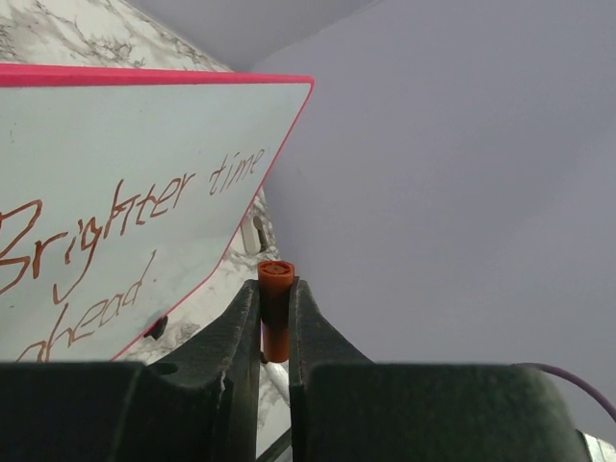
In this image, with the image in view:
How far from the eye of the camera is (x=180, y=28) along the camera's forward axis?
73.7 cm

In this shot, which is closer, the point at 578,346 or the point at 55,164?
the point at 55,164

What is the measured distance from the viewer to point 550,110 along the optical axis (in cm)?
70.2

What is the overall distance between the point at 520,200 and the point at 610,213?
0.130 metres

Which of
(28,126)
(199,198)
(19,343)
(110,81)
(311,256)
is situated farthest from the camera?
(311,256)

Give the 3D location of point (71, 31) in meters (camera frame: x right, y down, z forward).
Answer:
(-0.296, -0.250, 0.510)

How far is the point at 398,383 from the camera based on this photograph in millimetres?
34

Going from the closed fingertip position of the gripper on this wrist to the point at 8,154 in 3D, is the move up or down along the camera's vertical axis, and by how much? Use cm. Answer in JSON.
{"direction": "up", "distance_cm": 4.8}

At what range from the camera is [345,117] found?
0.844 metres

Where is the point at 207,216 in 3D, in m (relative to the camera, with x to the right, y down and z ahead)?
(-0.098, -0.014, 0.403)

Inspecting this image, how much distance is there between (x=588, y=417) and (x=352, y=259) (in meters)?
0.471

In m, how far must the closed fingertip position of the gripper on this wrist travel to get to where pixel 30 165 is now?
0.107

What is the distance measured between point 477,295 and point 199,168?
0.600 metres

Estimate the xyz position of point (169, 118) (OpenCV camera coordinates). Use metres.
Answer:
(-0.078, -0.063, 0.232)

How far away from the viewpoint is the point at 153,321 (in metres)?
0.454

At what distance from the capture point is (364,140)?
82.8 centimetres

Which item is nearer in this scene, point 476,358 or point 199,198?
point 199,198

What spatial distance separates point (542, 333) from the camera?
0.705 metres

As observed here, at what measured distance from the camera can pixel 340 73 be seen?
0.848 metres

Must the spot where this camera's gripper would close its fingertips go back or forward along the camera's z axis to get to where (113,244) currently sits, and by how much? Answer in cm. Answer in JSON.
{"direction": "forward", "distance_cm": 11.2}

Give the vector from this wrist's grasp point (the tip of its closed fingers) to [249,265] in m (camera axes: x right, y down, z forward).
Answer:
(-0.092, 0.040, 0.588)

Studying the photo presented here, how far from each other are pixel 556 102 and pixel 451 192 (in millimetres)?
218

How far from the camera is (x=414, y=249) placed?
0.789m

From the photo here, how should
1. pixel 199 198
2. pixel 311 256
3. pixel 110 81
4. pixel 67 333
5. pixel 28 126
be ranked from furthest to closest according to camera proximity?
pixel 311 256, pixel 199 198, pixel 67 333, pixel 110 81, pixel 28 126

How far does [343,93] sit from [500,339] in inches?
21.59

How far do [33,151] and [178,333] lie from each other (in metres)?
0.412

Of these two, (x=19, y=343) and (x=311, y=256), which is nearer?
(x=19, y=343)
